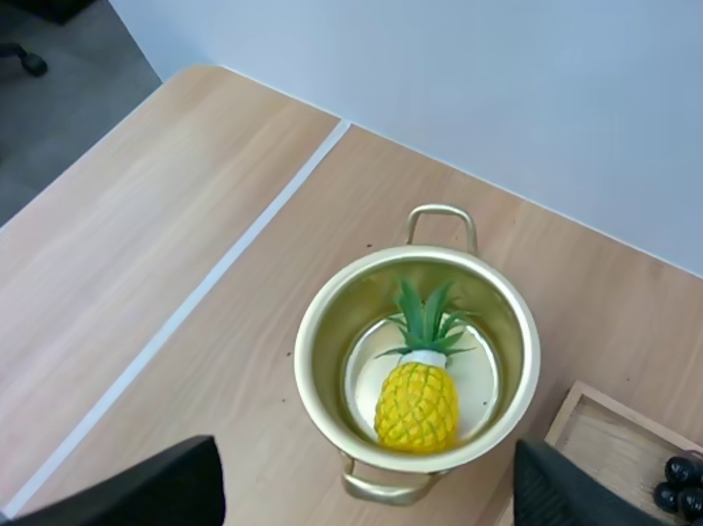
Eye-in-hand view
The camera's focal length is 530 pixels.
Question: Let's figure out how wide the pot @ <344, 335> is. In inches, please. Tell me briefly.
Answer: Maybe 6.4 in.

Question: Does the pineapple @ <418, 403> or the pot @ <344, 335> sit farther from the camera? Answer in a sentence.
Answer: I think the pot.

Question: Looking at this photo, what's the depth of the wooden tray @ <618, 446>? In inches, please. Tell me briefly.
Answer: About 15.1 in.

